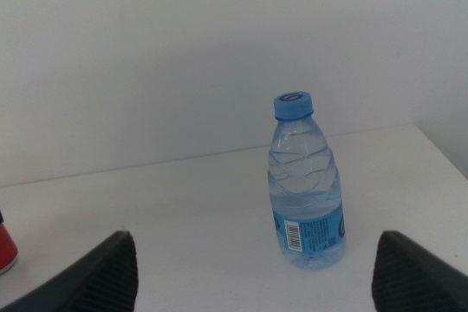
[INFO] the bottle @ x=302, y=172 from gripper fingertips: 21.7 cm.
